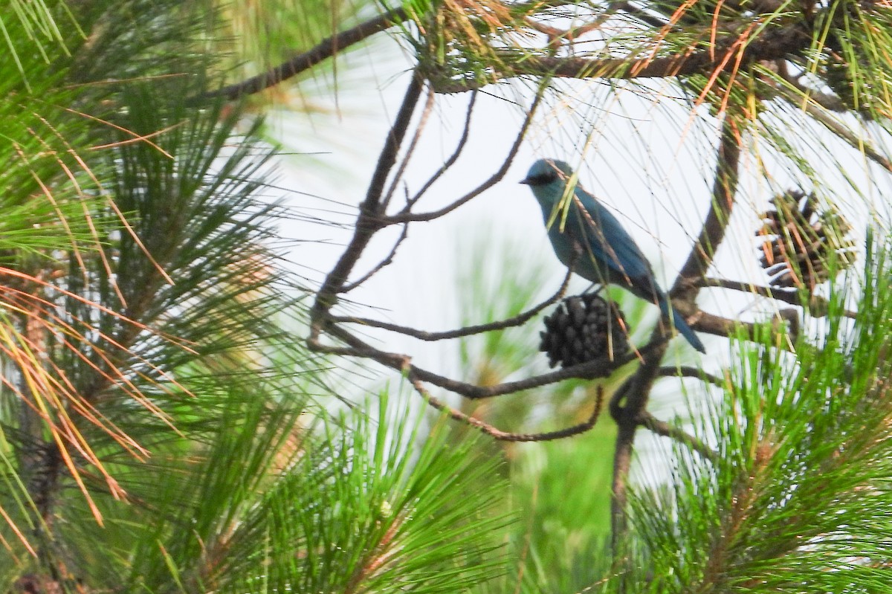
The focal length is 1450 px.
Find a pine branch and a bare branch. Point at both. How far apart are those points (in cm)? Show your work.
Pine branch: pixel (308, 57), depth: about 100.6 cm
Bare branch: pixel (473, 389), depth: about 96.0 cm
Offset in the image plane: about 25.4 cm
Depth offset = 100.6 - 96.0 = 4.6 cm
Total distance = sqrt(offset in the image plane^2 + depth offset^2) = sqrt(25.4^2 + 4.6^2) = 25.8 cm
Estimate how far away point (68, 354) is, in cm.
83.1
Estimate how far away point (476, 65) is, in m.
0.792
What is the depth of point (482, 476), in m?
0.751
